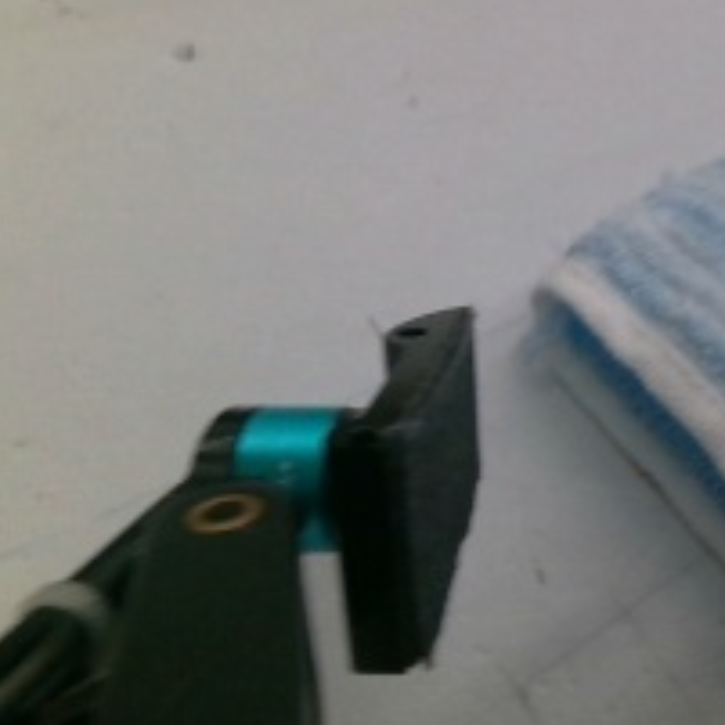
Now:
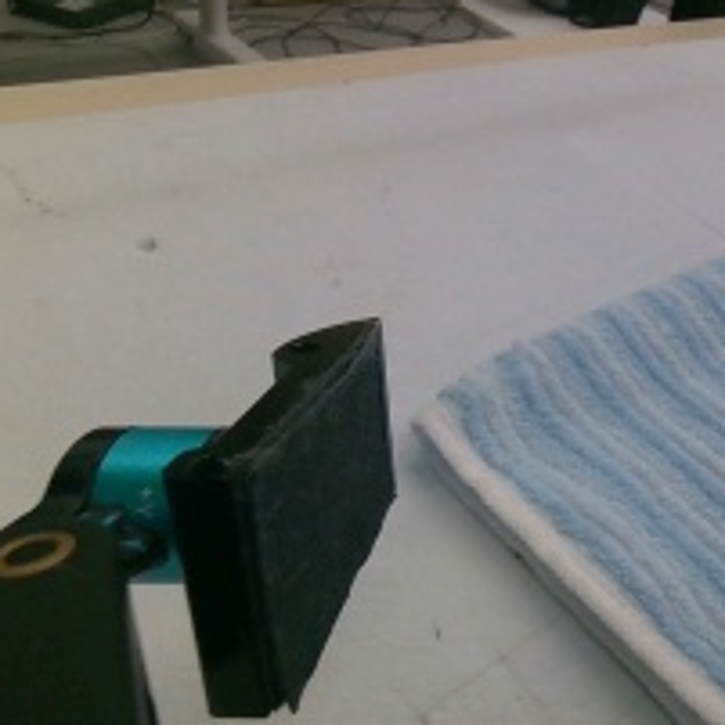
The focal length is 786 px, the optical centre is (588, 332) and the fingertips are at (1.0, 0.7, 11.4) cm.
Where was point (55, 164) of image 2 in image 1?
out of view
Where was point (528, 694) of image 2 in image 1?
[659, 666]
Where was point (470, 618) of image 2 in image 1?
[585, 557]
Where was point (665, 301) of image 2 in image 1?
out of view
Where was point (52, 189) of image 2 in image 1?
out of view
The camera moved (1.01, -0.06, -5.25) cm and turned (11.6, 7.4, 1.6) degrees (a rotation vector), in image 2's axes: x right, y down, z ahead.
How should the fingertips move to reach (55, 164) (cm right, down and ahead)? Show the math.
Match in image 1: out of view, so can't triangulate
Estimated depth ≈ 26.6 cm
Right of the camera ≈ -18.2 cm
Down from the camera ≈ -5.8 cm
From the fingertips = (right, down, depth) - fingertips = (-18.2, -5.8, 26.6) - (1.0, 0.7, 11.4) = (-19.2, -6.5, 15.2) cm
Is that point where the fingertips would close? no
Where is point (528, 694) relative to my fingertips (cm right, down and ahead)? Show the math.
Match in image 1: (659, 666)
Lens distortion: small
Corrected for the turn = (659, 666) rotated by (-11.6, -7.4, -1.6) degrees = (572, 872)
Disparity in y = 872 - 694 = 178 px
Pixels from centre = 872 - 332 = 540 px
Depth = (focal length × move down - pixels from centre × move ahead) / disparity = (786 × (-0.06) - 540 × (-5.25)) / 178 = (-47.16 - (-2835)) / 178 = 2787.84 / 178 = 15.7 cm
Right of the camera = (x - centre x) × depth / focal length = (528 - 588) × 15.7 / 786 = -1.2 cm
Down from the camera = (y - centre y) × depth / focal length = (694 - 332) × 15.7 / 786 = 7.2 cm
From the fingertips = (right, down, depth) - fingertips = (-1.2, 7.2, 15.7) - (1.0, 0.7, 11.4) = (-2.2, 6.5, 4.3) cm
Is that point where the fingertips would close? no
